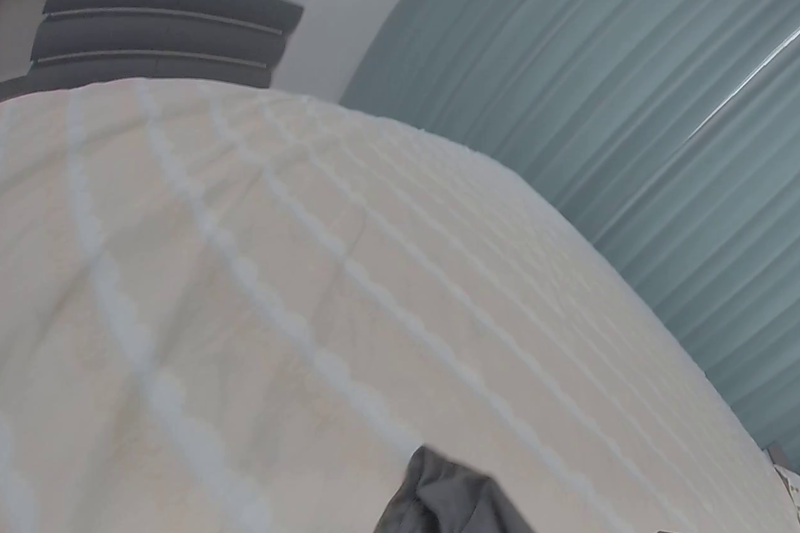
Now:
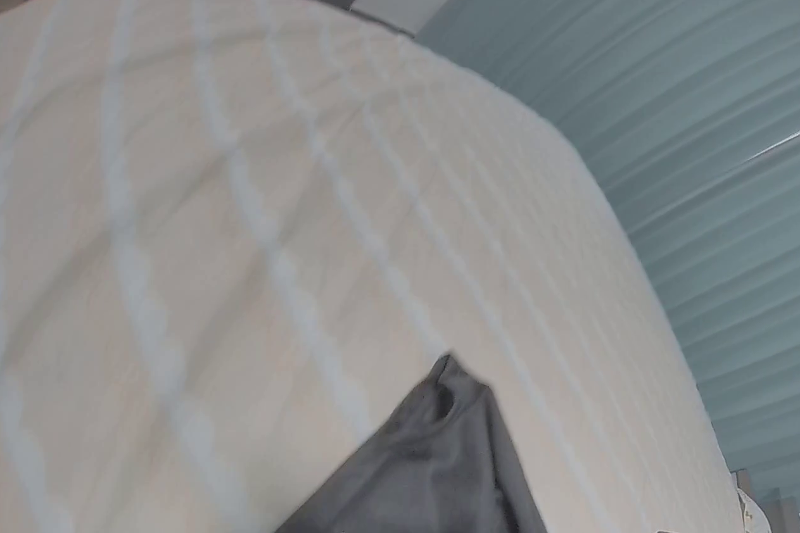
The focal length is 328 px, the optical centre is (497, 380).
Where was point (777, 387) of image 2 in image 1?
[784, 349]
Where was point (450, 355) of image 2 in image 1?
[426, 448]
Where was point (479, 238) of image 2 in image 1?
[433, 286]
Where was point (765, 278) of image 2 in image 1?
[739, 246]
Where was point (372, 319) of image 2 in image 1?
[303, 433]
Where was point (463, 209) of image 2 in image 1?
[407, 257]
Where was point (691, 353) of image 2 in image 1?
[689, 343]
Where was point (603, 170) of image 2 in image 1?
[550, 188]
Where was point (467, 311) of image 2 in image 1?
[436, 382]
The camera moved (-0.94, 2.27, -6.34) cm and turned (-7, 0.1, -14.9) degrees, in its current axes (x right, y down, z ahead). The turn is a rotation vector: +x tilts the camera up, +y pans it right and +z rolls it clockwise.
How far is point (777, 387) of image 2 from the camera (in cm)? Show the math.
Same point in image 1: (784, 349)
Lens distortion: too large to triangulate
Estimated depth ≈ 117.5 cm
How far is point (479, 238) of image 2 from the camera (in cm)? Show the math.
Same point in image 1: (433, 286)
Lens distortion: small
Corrected for the turn = (433, 286) rotated by (7, -0.1, 14.9) degrees = (462, 227)
Shift in x = 462 − 479 = -17 px
Pixels from centre = 462 − 497 = -35 px
Depth = (focal length × move right − pixels from centre × move ahead) ÷ shift = (328 × (-0.94) − (-35) × (-6.34)) ÷ (-17) = (-308.32 − 221.9) ÷ (-17) = -530.22 ÷ (-17) = 31.2 cm
